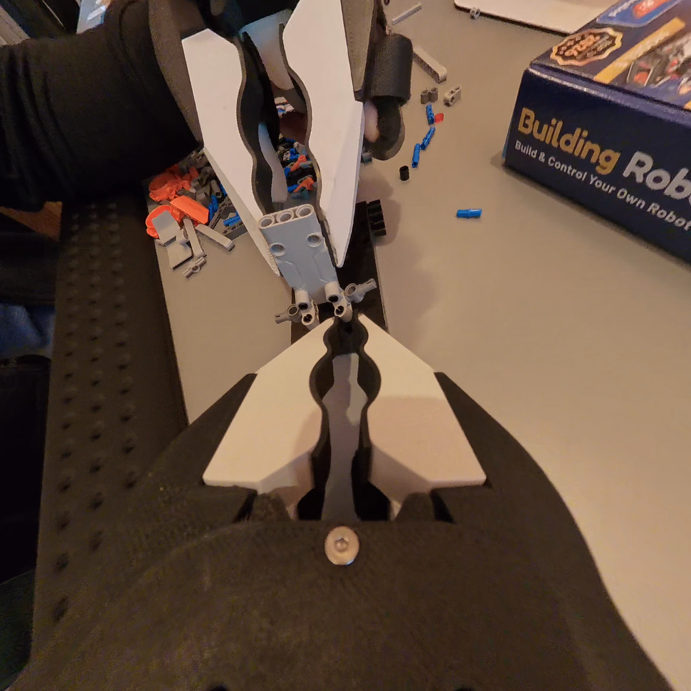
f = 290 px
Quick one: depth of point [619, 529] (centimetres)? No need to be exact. 12 cm
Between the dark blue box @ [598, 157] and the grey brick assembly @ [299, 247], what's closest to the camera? the grey brick assembly
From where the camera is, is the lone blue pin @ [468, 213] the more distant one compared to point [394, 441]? yep
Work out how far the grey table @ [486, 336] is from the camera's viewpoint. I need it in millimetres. 166 mm
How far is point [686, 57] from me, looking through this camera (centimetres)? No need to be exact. 13 cm
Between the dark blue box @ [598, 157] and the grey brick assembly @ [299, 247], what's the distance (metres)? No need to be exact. 0.17 m
